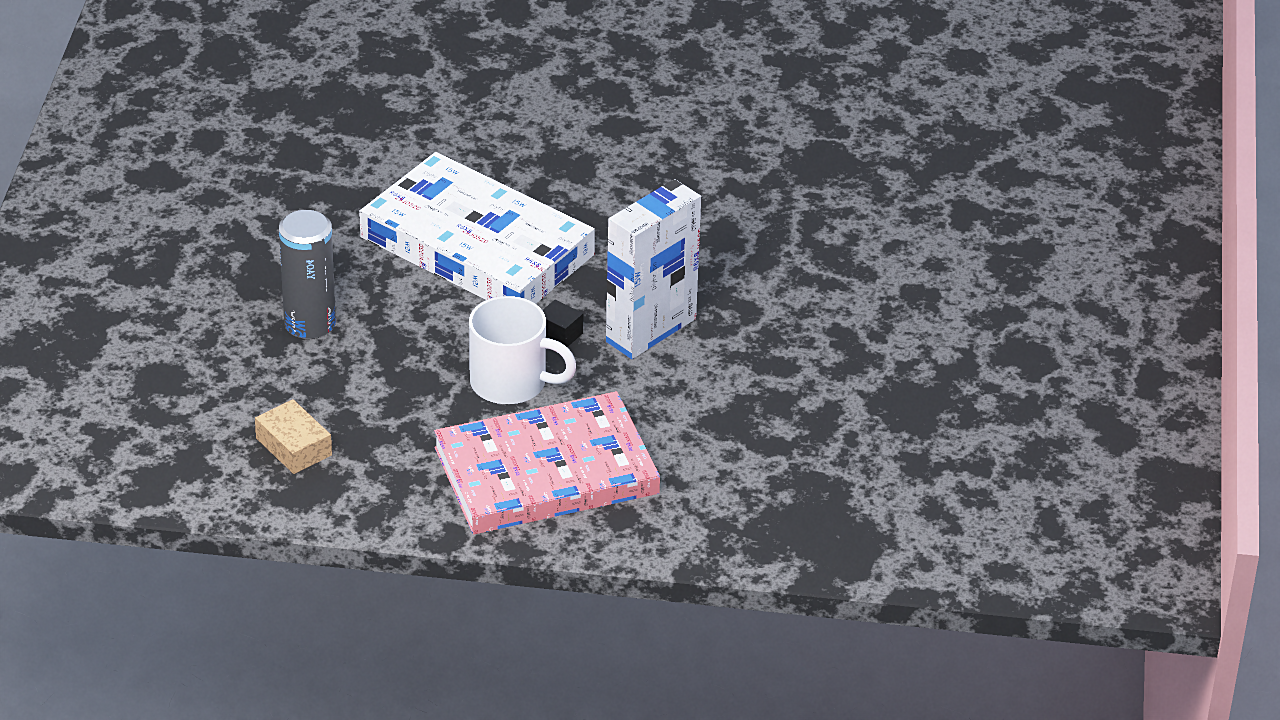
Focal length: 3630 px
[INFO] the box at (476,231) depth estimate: 3.80 m
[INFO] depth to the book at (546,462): 3.55 m
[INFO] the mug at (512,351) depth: 3.60 m
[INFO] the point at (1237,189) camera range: 3.75 m
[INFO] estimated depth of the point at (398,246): 3.81 m
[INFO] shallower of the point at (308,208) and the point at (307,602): the point at (308,208)
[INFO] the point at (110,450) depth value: 3.58 m
